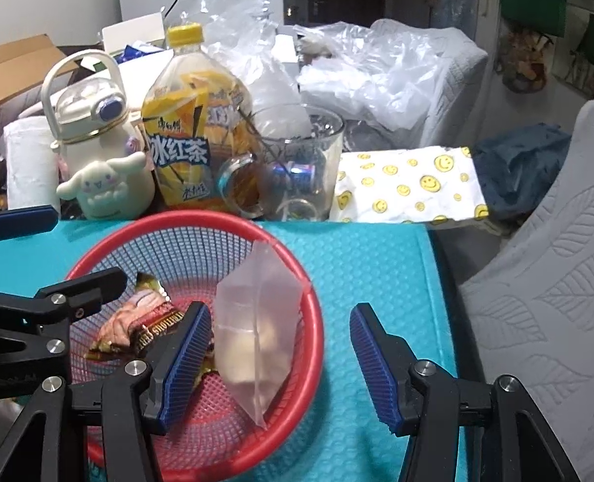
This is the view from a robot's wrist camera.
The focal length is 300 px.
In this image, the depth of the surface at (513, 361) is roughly 314 millimeters.
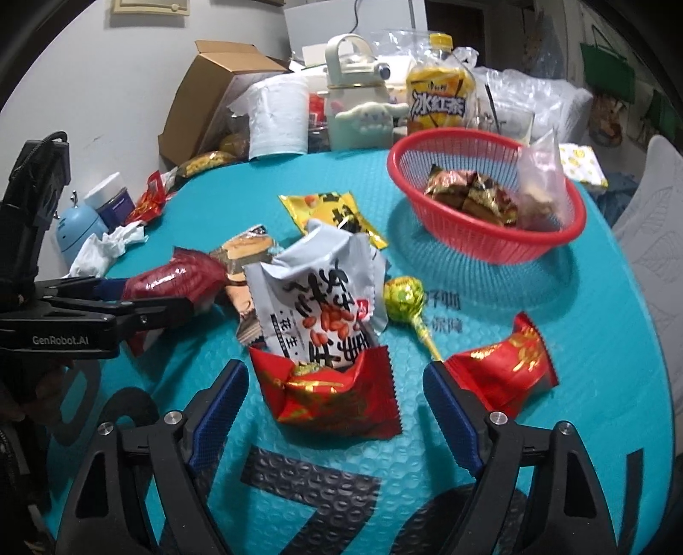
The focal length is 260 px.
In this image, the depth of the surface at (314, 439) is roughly 121 millimeters.
